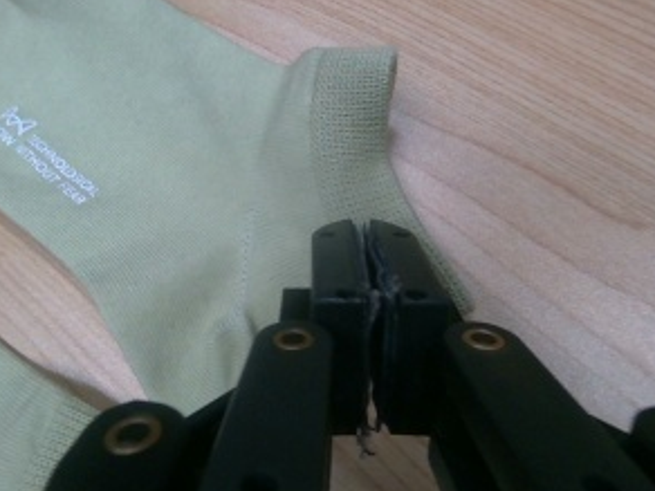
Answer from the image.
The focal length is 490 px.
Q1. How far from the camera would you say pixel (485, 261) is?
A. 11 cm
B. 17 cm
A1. A

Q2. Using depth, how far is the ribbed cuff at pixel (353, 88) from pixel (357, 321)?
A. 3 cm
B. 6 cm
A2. B

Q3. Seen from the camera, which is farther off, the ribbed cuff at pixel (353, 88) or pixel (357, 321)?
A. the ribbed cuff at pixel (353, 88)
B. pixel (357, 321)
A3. A

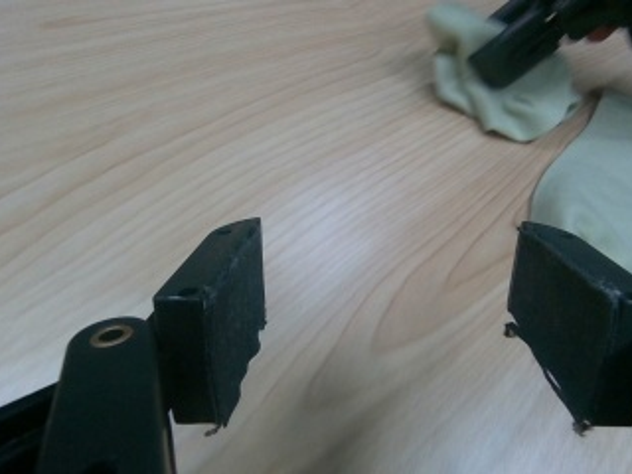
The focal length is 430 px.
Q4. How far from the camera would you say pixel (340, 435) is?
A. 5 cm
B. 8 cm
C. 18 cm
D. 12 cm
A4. D

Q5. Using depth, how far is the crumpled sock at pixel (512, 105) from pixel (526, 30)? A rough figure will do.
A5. 4 cm

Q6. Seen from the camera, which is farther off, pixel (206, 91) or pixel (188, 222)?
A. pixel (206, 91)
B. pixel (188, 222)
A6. A

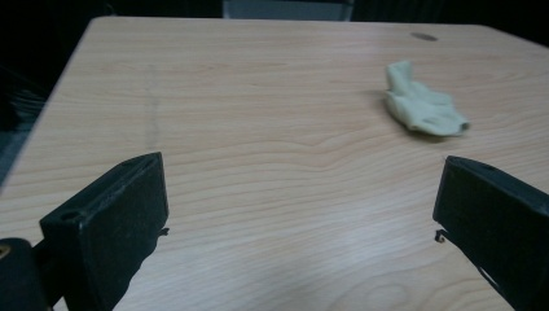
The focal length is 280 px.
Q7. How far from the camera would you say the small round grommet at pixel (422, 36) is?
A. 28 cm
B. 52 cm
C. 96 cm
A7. B

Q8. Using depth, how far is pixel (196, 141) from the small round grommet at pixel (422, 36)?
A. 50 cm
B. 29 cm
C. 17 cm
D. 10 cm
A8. A

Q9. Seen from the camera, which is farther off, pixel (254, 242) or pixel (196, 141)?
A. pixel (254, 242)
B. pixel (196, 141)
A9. B

